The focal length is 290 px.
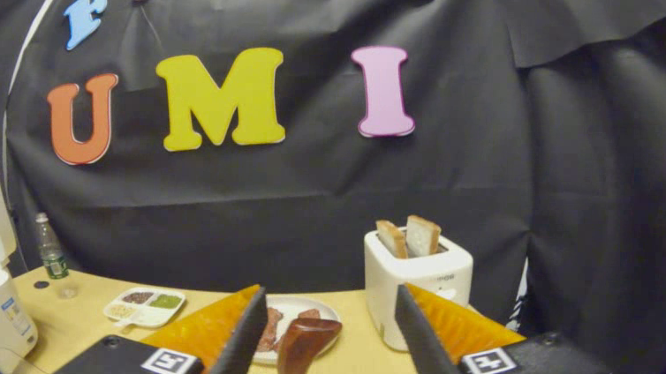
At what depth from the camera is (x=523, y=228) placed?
0.752 metres

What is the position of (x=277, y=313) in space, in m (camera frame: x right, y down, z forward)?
(-0.101, 0.268, 0.475)

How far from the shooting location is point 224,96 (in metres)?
0.696

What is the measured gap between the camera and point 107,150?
617 millimetres

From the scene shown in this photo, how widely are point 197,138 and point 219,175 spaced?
0.134 metres

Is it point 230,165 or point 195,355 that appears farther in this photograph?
point 230,165

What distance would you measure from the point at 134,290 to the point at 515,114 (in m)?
1.178

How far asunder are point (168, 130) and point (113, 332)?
1.950 feet

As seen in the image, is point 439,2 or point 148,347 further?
point 439,2

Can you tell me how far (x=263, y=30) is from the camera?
0.683m

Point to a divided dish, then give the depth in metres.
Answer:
(144, 305), 0.441 metres

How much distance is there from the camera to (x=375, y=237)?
0.482m

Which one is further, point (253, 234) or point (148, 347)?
point (253, 234)

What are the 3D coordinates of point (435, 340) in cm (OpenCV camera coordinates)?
(3.9, 6.6, 8.9)

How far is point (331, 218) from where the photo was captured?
775mm

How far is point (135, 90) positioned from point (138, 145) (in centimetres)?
18.7

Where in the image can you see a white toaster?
(416, 280)

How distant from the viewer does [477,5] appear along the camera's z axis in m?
0.706

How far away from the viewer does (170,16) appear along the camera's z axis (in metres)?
0.605

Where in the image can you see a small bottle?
(52, 251)
